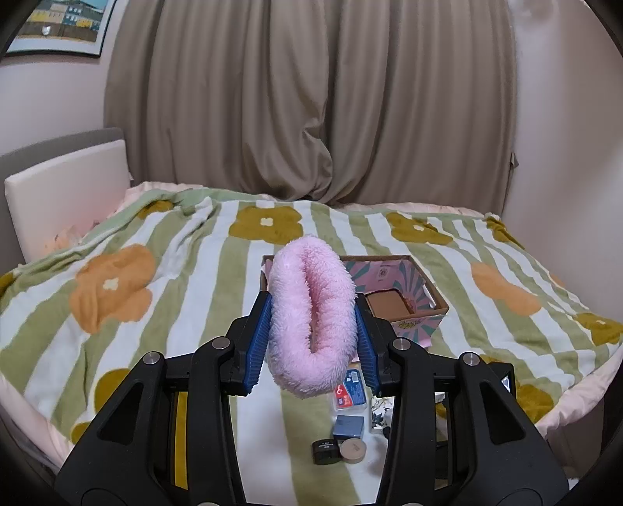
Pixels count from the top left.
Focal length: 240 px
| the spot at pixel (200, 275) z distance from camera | 53.3 cm |
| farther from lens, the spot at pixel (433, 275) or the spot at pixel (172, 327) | The spot at pixel (433, 275) |
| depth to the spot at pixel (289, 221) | 82.5 cm |
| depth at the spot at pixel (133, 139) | 89.9 cm |
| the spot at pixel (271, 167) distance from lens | 98.6 cm |
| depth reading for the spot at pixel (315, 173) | 97.9 cm |
